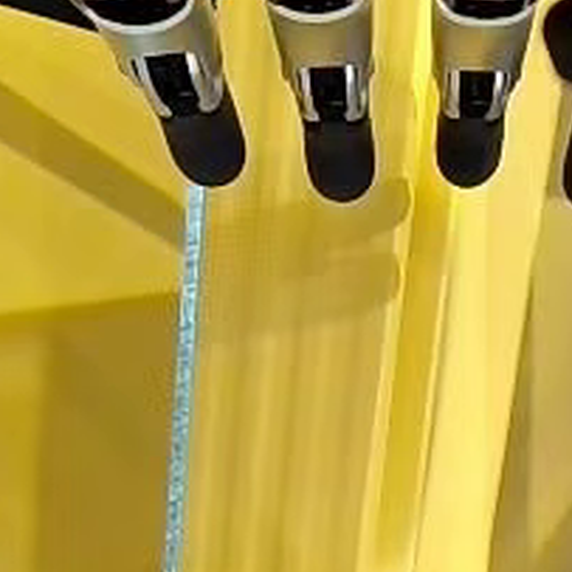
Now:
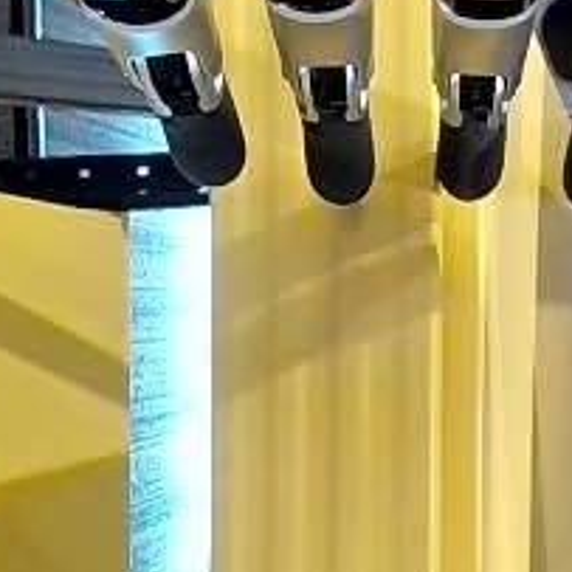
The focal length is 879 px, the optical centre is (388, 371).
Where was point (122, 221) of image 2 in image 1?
hidden
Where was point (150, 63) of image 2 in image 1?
on the gripper
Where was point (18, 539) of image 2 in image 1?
[72, 358]
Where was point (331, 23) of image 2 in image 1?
on the gripper
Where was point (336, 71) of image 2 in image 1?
on the gripper
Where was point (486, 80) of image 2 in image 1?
on the gripper
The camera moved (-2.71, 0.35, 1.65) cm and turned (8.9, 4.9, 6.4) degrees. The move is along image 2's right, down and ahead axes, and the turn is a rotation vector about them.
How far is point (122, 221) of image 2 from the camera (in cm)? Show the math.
Match in image 1: hidden, so can't triangulate
Estimated depth ≈ 69.1 cm
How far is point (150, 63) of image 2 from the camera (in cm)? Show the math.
Match in image 1: it moves with the camera, so can't triangulate
Estimated depth ≈ 12.6 cm
